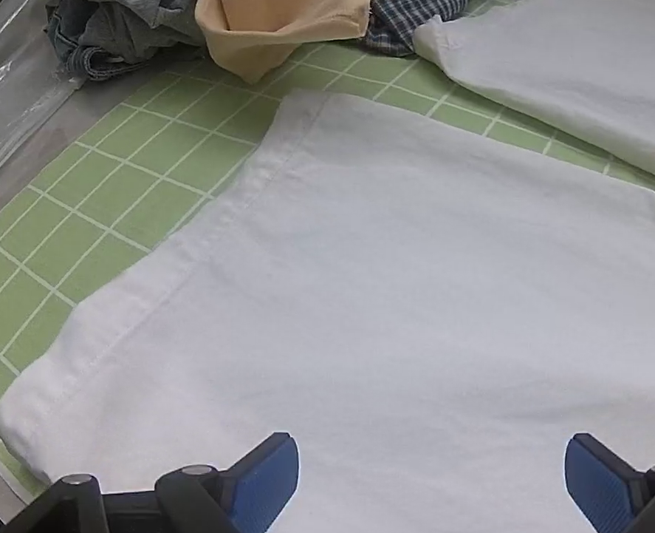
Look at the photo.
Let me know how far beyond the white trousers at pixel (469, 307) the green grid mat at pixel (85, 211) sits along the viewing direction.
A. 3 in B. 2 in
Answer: A
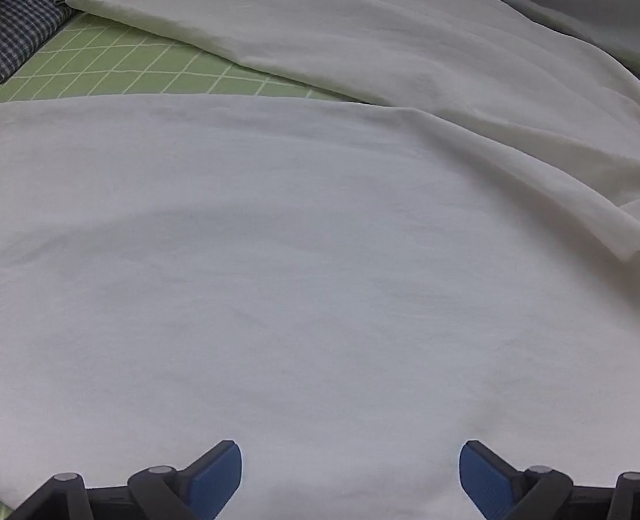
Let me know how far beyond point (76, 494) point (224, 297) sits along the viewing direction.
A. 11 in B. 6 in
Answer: B
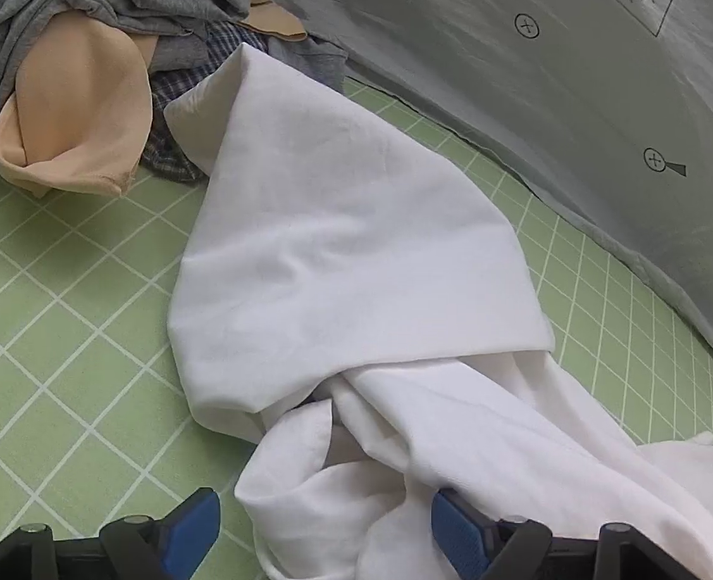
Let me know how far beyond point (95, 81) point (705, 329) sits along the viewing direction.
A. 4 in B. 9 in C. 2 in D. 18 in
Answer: B
